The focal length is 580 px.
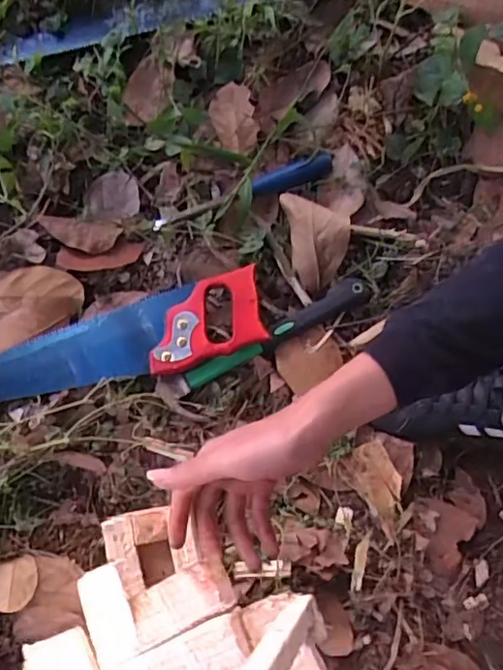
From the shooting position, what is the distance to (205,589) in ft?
1.264

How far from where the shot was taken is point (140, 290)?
67.6cm

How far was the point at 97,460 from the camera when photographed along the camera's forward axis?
2.044 feet

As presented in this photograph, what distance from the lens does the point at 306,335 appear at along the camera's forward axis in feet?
2.157

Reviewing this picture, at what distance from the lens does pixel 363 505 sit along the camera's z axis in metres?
0.626

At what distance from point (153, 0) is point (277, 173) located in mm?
261

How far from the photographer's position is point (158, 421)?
0.639 metres

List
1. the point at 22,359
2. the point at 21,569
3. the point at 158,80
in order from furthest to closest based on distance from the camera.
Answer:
the point at 158,80, the point at 22,359, the point at 21,569

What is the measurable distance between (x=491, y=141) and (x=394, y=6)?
7.64 inches

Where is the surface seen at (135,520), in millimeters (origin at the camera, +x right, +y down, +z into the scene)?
(-118, 187, 576)

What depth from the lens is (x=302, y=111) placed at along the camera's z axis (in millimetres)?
723

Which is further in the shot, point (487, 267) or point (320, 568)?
point (320, 568)

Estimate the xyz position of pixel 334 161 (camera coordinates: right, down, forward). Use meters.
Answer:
(0.099, -0.208, 0.702)

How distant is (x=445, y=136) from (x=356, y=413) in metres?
0.408

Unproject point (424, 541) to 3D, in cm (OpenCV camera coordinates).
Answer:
(17.9, 21.5, 61.0)

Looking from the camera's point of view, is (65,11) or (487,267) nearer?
(487,267)

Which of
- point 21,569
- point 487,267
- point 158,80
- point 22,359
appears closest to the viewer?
point 487,267

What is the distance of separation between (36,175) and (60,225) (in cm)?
7.2

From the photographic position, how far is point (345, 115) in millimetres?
697

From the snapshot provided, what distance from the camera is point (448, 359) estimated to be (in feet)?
1.478

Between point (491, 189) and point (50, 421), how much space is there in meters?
0.575

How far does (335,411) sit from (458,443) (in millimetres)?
264

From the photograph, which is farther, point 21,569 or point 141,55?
point 141,55
